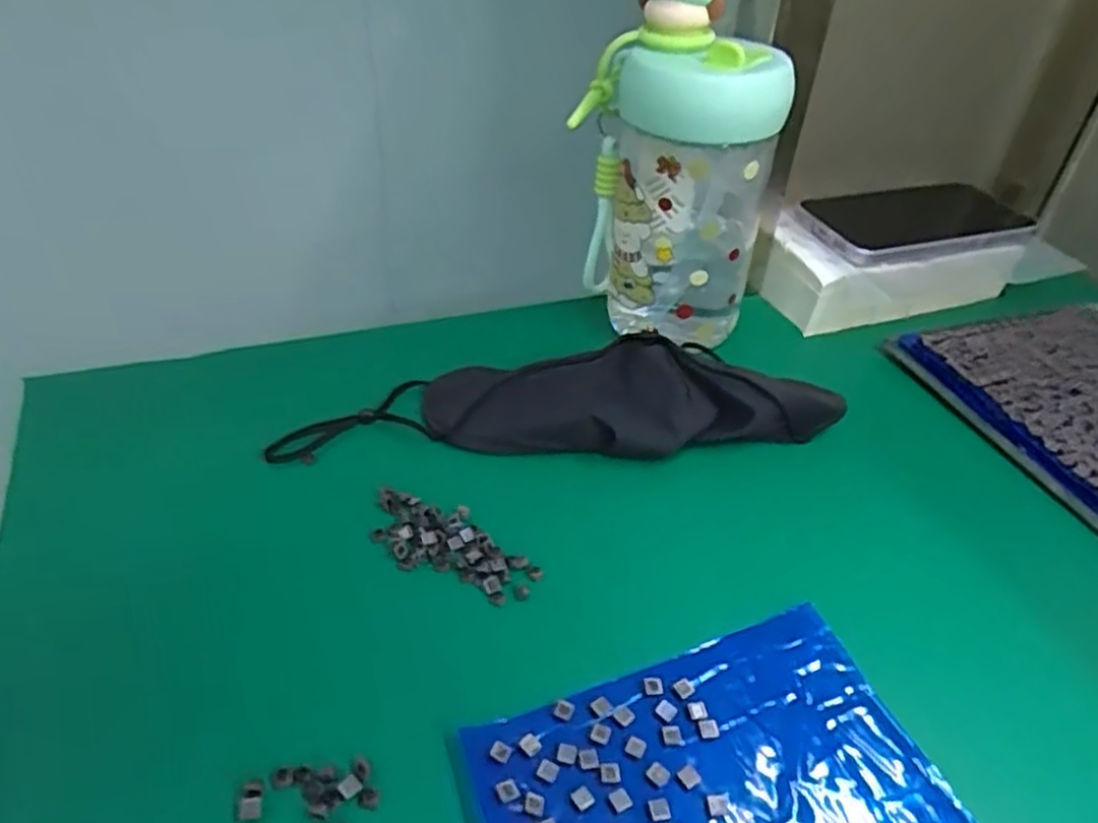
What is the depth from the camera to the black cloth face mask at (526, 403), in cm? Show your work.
Edges: (296, 429), (837, 421)
Real size across the line of sight ≈ 28.2 cm
Apparent size = √((837 − 296)² + (429 − 421)²) = 541 px
Focal length ≈ 740 px
Depth = focal length × real size ÷ apparent size = 740 × 28.2 ÷ 541 = 38.6 cm
